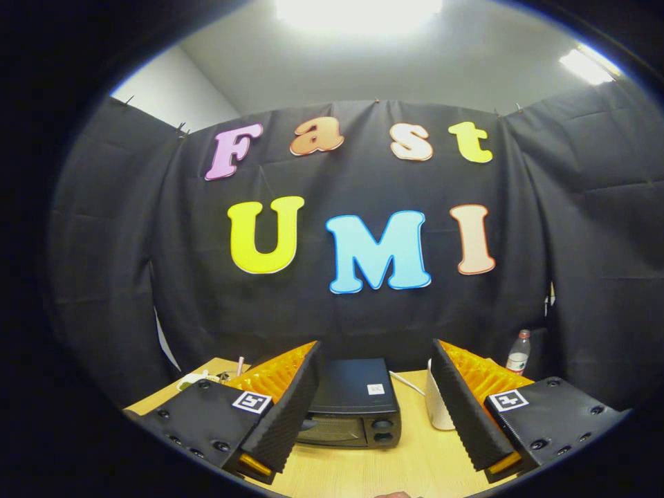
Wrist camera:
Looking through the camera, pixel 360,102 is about 0.725 meters away.
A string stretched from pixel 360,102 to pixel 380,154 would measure 0.332 meters.
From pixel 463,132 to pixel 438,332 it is 0.893 meters.
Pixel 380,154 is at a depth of 0.700 meters.
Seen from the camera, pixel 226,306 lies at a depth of 0.740 meters.
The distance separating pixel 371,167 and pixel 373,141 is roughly 0.127 meters.
